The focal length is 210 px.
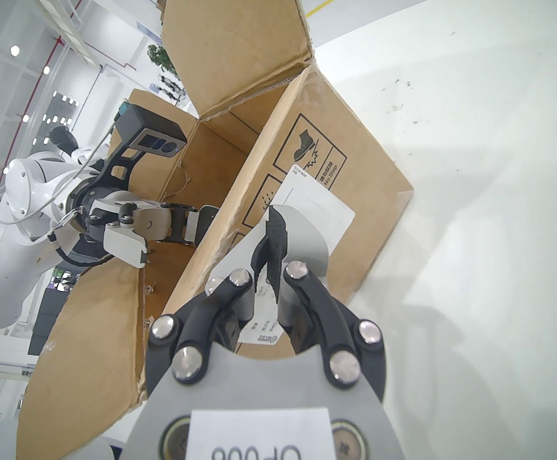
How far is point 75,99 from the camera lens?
5.594 m

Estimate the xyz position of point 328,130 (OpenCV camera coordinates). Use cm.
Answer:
(3.6, -5.8, 13.0)

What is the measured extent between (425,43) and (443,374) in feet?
1.184

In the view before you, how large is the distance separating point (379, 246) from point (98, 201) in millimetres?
274

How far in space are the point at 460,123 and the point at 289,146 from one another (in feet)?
0.619

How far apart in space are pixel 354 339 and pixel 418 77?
0.314 metres

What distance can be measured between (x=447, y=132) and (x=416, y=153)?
1.29 inches

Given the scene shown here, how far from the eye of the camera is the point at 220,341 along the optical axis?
0.237ft

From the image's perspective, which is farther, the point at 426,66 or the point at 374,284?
the point at 426,66

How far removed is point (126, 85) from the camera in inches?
233.72

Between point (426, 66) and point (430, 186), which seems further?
point (426, 66)

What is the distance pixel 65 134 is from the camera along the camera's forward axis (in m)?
1.626

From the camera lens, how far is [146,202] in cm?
23.9

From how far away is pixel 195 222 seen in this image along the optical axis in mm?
253

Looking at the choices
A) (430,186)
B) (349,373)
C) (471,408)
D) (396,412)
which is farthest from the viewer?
(430,186)

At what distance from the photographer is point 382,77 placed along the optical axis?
0.282 metres

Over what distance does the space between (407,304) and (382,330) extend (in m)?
0.031

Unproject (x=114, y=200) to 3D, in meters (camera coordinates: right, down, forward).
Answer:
(-0.164, -0.022, 0.214)

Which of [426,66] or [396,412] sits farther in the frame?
[426,66]

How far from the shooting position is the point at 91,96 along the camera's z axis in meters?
5.671

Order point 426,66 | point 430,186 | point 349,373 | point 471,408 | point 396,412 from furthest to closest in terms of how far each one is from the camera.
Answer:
1. point 426,66
2. point 430,186
3. point 396,412
4. point 471,408
5. point 349,373

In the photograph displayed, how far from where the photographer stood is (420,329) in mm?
157

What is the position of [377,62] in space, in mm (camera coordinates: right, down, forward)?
(161, -240, 298)
